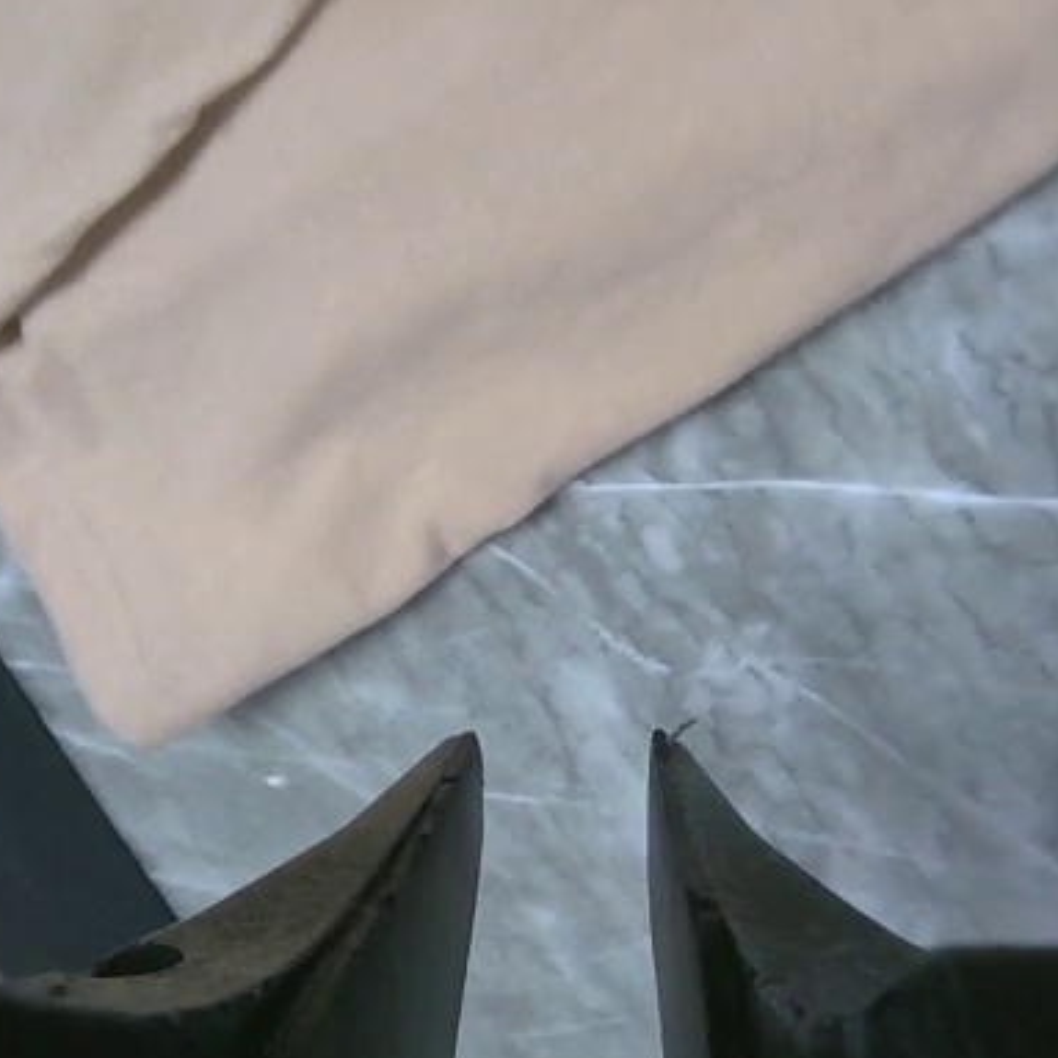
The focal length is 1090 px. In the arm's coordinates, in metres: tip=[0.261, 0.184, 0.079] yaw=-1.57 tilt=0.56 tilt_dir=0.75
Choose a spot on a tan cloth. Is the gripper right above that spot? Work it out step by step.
Tan cloth: pixel (255, 352)
Going straight down, the gripper lands at: (713, 577)
Gap right in the picture ≈ -0.100 m
Gap up in the picture ≈ 0.034 m
Picture right, in the arm's axes = (cos(yaw), sin(yaw)) = (cos(-1.57), sin(-1.57)) = (0.001, -1.000)
Picture up, in the arm's axes = (-sin(yaw), cos(yaw)) = (1.000, 0.001)
Move = gap right · picture right + gap up · picture up = -0.100 · (0.001, -1.000) + 0.034 · (1.000, 0.001) = (0.034, 0.100) m
Goal = tip + move = (0.261, 0.184) + (0.034, 0.100) = (0.295, 0.284) m
Distance to move = √(0.034² + 0.100²) = 0.106 m
Lined up (within 0.02 m)? 0.106 ≥ 0.02, so no
